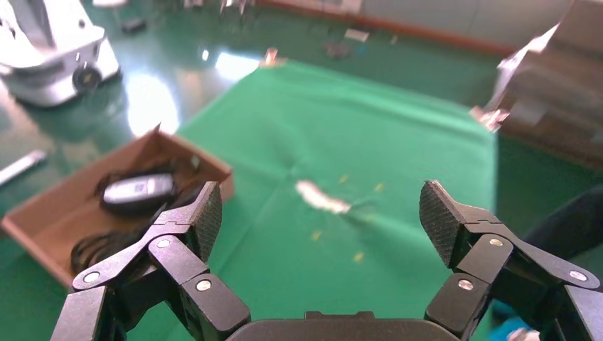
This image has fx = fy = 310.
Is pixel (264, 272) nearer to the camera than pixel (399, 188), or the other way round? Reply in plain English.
Between pixel (264, 272) and pixel (399, 188), the nearer to the camera turns out to be pixel (264, 272).
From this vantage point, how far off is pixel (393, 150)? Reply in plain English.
Pixel (393, 150) sits 24.1 in from the camera.
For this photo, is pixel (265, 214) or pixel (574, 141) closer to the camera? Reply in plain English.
Of pixel (265, 214) and pixel (574, 141), the one in front from the camera's view is pixel (265, 214).
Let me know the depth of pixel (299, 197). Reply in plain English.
Looking through the camera, pixel (299, 197) is about 20.4 in away.
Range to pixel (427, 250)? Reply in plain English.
The camera is separated from pixel (427, 250) by 18.0 in.
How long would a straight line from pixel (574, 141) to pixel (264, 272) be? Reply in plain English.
Pixel (574, 141) and pixel (264, 272) sit about 78.6 in from each other.
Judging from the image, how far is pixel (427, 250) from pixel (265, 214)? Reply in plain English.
The distance of pixel (427, 250) from pixel (265, 214) is about 9.9 in.
